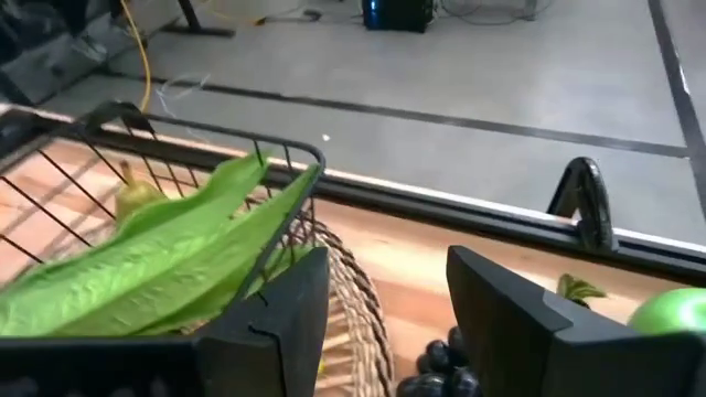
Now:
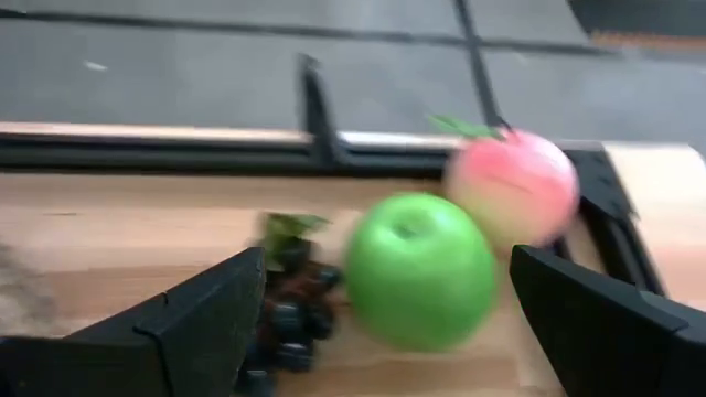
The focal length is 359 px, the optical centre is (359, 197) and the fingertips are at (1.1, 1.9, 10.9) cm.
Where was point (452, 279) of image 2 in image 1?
out of view
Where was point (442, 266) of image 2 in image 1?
out of view
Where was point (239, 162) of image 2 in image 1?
[510, 229]
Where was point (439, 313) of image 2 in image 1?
out of view
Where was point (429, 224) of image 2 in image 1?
out of view
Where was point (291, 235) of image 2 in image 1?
[575, 297]
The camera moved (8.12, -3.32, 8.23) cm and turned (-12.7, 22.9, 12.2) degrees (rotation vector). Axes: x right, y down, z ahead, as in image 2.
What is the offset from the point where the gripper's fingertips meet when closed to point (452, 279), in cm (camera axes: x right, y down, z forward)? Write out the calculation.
Same point in image 1: out of view, so can't triangulate
Depth ≈ 16.8 cm
Right of the camera = (x - centre x) × depth / focal length = (452 - 359) × 16.8 / 359 = 4.4 cm
Down from the camera = (y - centre y) × depth / focal length = (279 - 197) × 16.8 / 359 = 3.8 cm
From the fingertips = (right, down, depth) - fingertips = (4.4, 3.8, 16.8) - (1.1, 1.9, 10.9) = (3.3, 1.9, 5.9) cm
Is that point where the fingertips would close? no
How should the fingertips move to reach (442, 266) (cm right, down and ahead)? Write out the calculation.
Same point in image 1: out of view, so can't triangulate
Depth ≈ 16.8 cm
Right of the camera = (x - centre x) × depth / focal length = (442 - 359) × 16.8 / 359 = 3.9 cm
Down from the camera = (y - centre y) × depth / focal length = (266 - 197) × 16.8 / 359 = 3.2 cm
From the fingertips = (right, down, depth) - fingertips = (3.9, 3.2, 16.8) - (1.1, 1.9, 10.9) = (2.8, 1.3, 5.9) cm
Is that point where the fingertips would close? no
